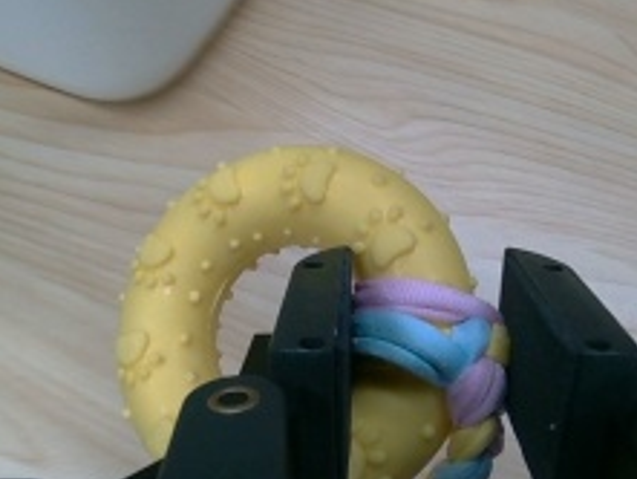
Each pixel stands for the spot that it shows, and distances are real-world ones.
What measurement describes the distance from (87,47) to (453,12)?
0.451ft

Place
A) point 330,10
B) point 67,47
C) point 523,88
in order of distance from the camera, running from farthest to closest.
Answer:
point 330,10 > point 523,88 > point 67,47

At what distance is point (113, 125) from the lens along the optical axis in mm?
240

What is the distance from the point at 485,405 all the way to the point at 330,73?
178 mm

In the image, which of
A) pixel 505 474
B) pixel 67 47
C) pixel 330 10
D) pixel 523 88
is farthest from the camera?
pixel 330 10

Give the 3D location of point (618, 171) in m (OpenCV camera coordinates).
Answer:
(0.107, -0.024, 0.217)

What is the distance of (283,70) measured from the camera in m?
0.246

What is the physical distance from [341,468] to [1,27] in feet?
0.639

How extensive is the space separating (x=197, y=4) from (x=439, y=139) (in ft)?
0.319

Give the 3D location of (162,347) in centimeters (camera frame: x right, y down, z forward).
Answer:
(-2.5, 1.8, 10.4)

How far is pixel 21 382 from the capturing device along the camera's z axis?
201 mm

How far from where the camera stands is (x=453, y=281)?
0.099m

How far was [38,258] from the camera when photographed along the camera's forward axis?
219mm

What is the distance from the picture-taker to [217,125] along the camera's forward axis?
0.237m

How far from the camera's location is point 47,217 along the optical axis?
0.225 metres

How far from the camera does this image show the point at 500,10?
25.2cm

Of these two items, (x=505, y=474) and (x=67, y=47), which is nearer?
(x=505, y=474)

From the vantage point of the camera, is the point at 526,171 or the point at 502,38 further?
the point at 502,38

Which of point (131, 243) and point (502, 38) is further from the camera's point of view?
point (502, 38)

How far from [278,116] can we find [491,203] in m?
0.084

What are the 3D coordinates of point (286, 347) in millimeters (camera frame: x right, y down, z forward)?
(-4, 13, 74)

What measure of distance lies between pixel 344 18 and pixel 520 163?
0.092 meters

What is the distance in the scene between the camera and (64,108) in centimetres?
24.5
